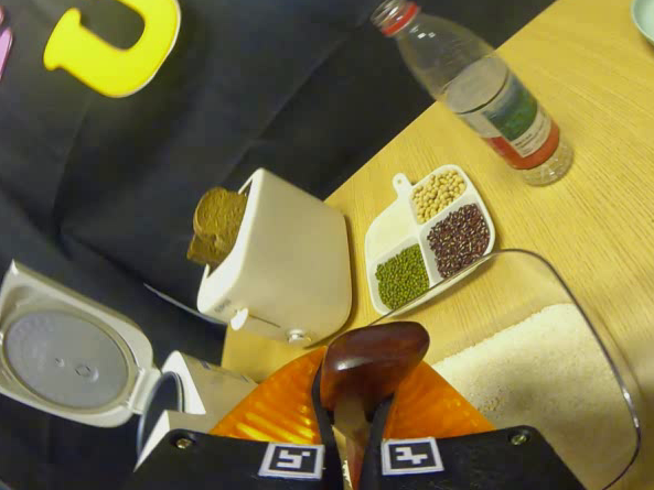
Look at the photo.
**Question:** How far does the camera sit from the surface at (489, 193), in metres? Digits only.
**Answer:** 0.331

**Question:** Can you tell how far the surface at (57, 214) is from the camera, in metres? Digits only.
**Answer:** 0.731

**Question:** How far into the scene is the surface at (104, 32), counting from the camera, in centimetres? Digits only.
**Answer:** 49.0

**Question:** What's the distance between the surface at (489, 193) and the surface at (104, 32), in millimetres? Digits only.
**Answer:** 773

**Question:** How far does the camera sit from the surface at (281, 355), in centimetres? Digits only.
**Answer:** 50.9

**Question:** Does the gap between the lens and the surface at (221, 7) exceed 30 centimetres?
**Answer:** yes

